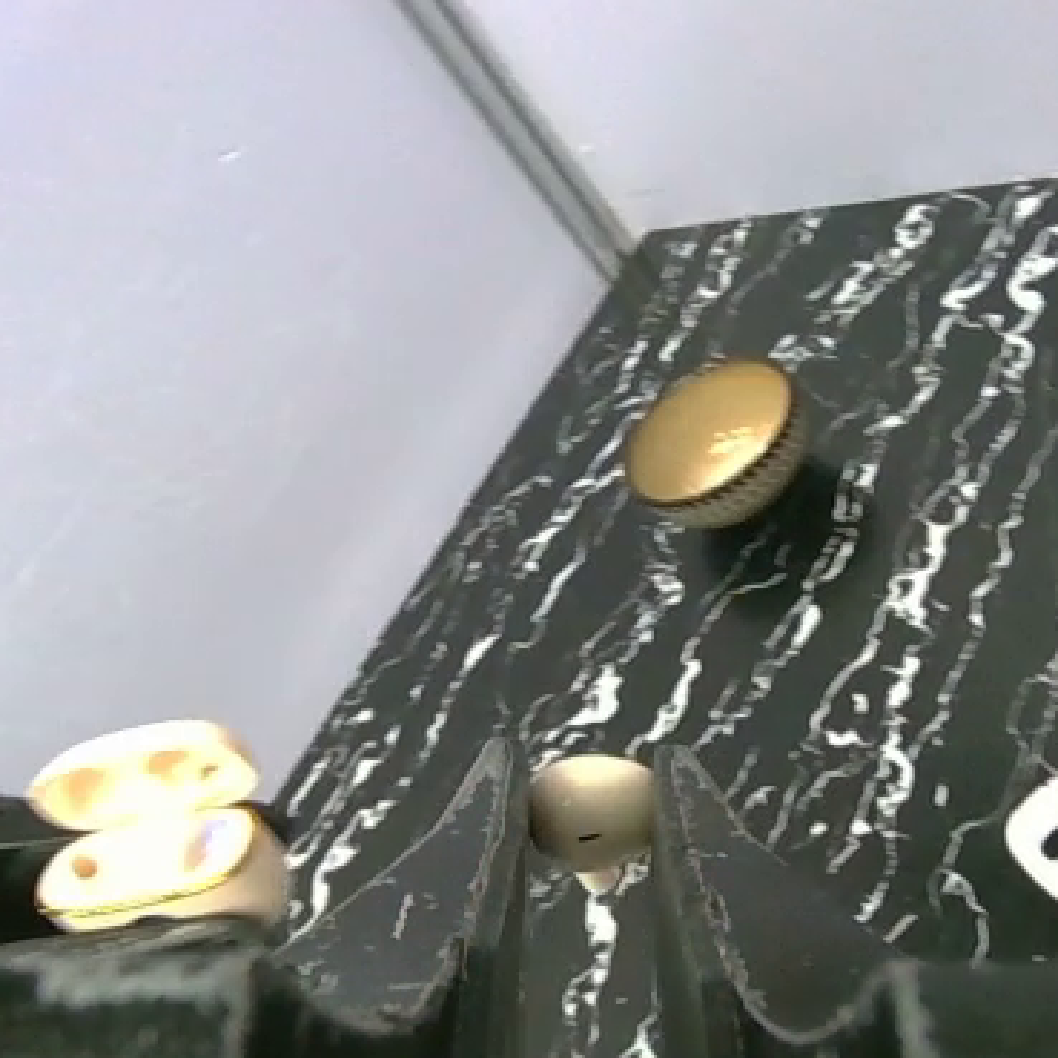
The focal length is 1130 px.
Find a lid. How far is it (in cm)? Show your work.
Position in the image: (184, 764)
Edges: (29, 795), (246, 754)
Apparent size = sqrt((246 - 29)^2 + (795 - 754)^2) = 221 px
Physical size: about 5.2 cm
Distance from the camera = focal length * physical size / apparent size = 1130 * 5.2 / 221 = 26.6 cm
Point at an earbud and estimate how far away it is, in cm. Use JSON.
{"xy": [592, 801], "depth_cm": 14.2}
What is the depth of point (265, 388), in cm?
78.0
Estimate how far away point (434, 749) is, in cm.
71.5
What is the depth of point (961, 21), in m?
0.636
